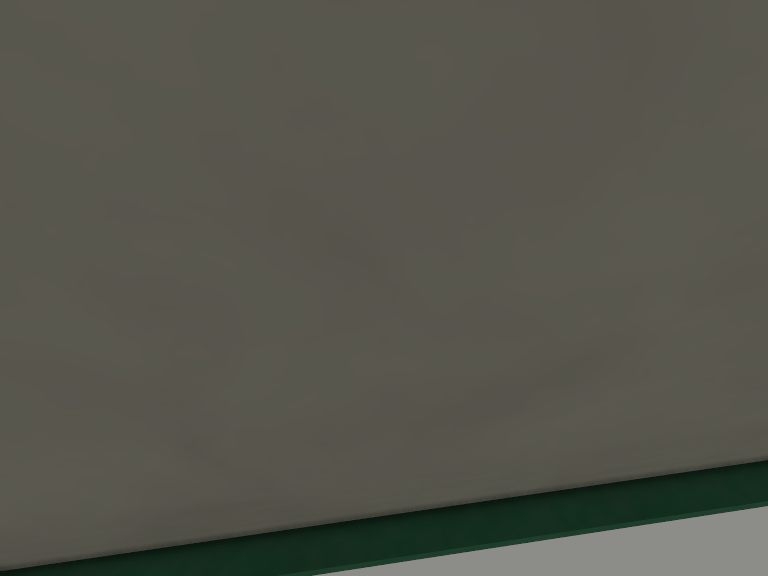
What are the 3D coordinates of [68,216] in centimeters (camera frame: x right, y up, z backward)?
(-22.6, 5.1, -28.6)

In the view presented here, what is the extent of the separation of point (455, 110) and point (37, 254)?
328 mm

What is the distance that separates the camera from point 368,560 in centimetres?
81.8

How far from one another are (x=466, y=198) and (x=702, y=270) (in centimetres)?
28.8

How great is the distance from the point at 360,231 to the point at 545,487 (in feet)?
2.683

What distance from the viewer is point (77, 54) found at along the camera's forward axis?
0.220 meters

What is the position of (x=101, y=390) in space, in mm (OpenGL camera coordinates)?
(-307, -111, -435)

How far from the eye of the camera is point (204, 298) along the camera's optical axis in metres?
0.358

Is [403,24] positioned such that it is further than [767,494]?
No

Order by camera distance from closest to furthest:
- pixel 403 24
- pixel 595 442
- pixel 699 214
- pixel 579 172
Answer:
1. pixel 403 24
2. pixel 579 172
3. pixel 699 214
4. pixel 595 442

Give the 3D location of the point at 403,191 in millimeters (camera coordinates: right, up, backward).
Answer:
(15, 74, -306)

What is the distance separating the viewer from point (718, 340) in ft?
1.707

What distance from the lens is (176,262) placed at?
1.072ft

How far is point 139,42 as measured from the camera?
219 millimetres

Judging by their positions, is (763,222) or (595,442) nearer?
(763,222)

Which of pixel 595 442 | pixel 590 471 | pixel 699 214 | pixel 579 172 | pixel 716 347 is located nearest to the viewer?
pixel 579 172

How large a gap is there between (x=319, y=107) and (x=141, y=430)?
467 millimetres

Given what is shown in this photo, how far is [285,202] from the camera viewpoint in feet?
0.984

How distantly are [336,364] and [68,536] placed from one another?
27.42 inches

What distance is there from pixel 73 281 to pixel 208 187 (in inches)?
5.98

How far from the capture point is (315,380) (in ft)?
1.549

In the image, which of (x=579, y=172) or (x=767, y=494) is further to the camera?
(x=767, y=494)

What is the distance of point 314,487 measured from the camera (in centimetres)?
70.9
